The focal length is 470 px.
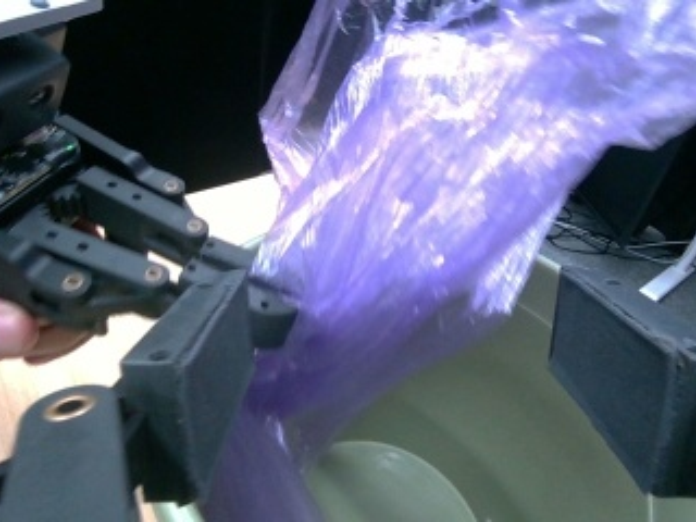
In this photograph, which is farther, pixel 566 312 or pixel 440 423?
pixel 440 423

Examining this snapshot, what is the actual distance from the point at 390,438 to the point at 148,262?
0.258 m

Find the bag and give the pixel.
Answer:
(466,177)

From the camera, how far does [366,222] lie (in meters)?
0.147

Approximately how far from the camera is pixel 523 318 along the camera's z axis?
0.888 feet

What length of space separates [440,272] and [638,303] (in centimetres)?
6.7

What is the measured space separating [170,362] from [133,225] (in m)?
0.127

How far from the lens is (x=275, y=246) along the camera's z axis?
6.27 inches

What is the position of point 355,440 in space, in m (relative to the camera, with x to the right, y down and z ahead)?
(0.006, 0.135, 0.355)

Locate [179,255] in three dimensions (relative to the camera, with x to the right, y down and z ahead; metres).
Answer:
(-0.061, -0.002, 0.174)

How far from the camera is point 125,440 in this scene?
5.9cm

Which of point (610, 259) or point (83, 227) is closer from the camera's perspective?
point (83, 227)

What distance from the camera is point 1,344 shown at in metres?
0.145

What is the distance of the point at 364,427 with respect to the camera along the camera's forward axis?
13.90 inches

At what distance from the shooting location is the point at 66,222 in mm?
174

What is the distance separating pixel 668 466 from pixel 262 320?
0.370 ft

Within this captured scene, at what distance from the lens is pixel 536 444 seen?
285mm

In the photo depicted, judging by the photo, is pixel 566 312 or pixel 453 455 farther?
pixel 453 455
